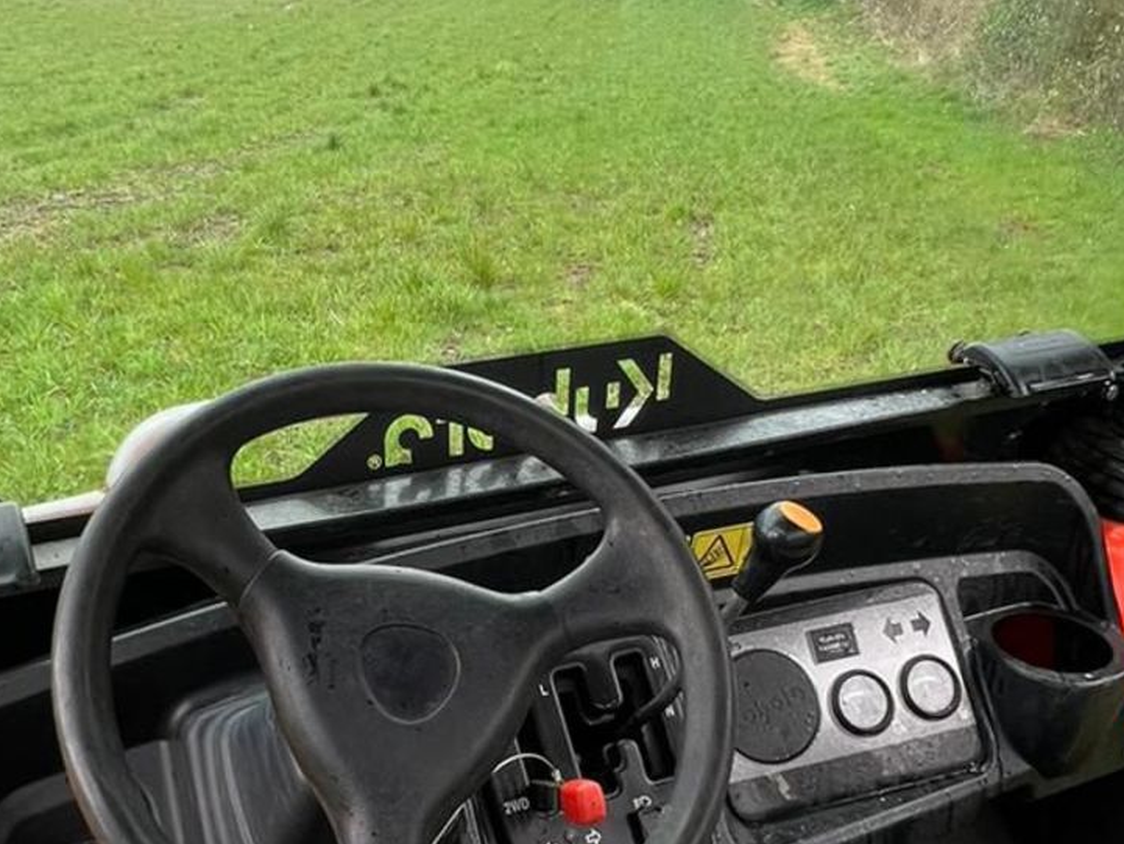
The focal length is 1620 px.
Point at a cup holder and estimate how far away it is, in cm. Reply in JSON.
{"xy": [1057, 687], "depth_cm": 121.9}
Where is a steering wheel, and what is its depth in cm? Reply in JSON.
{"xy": [387, 698], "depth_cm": 92.2}
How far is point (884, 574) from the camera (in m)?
1.28
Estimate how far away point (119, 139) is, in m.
0.91
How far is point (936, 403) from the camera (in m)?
1.29
